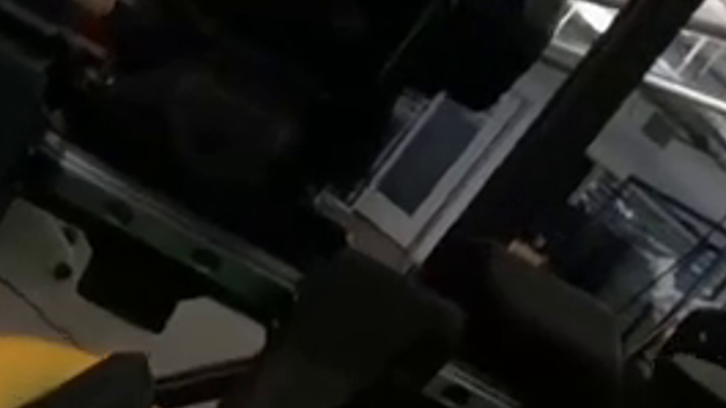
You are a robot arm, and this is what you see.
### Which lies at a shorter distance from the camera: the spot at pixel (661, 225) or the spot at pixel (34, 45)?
The spot at pixel (34, 45).

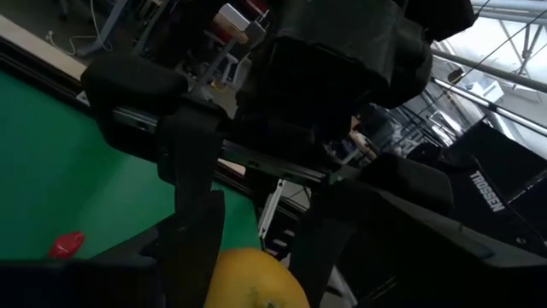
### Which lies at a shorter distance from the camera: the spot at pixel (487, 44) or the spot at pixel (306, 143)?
The spot at pixel (306, 143).

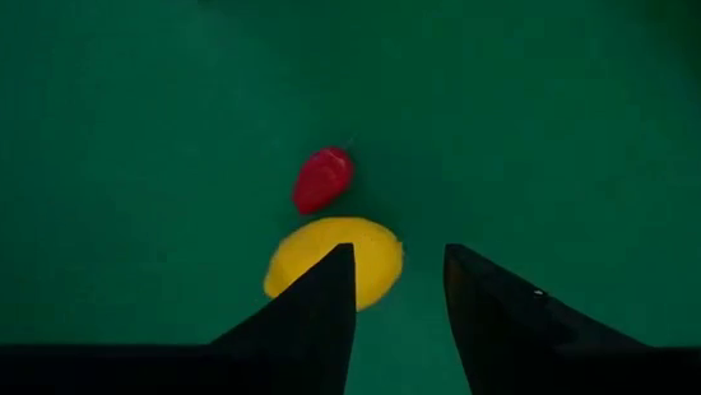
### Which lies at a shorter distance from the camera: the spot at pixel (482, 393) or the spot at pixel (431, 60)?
The spot at pixel (482, 393).

